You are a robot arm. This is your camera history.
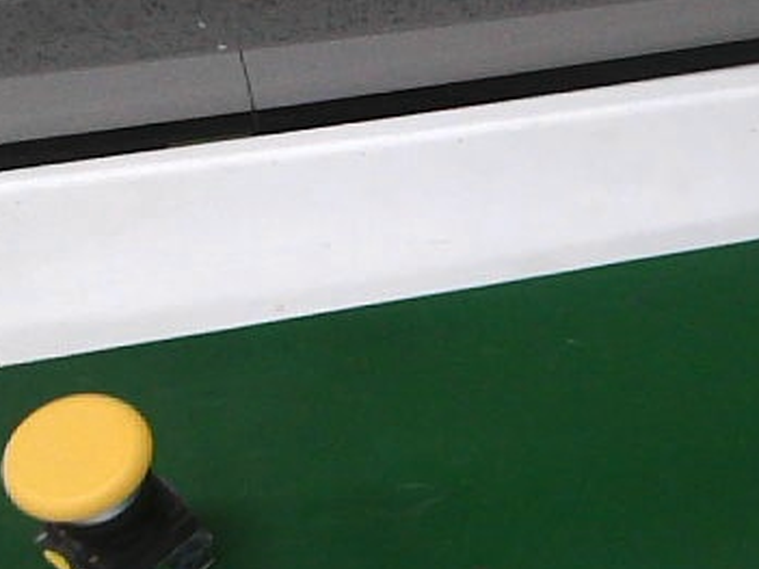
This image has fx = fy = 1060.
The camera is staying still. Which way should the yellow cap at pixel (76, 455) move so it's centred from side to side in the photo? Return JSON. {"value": "right"}
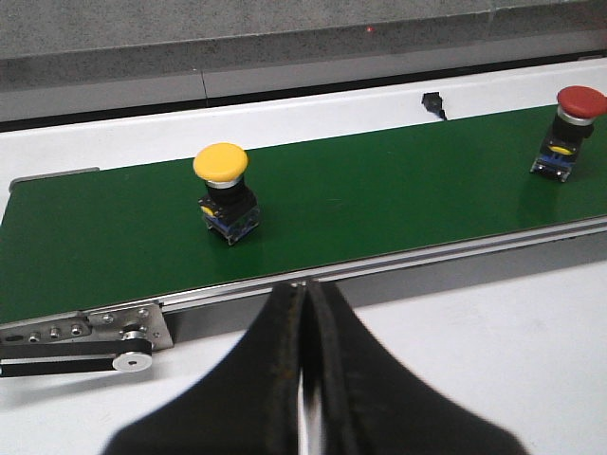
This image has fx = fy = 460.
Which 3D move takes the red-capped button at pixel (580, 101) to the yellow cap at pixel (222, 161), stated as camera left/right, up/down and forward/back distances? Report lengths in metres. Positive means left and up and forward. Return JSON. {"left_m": 0.276, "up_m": -0.052, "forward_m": -0.050}
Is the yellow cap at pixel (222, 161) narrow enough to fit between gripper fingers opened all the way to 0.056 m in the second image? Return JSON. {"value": true}
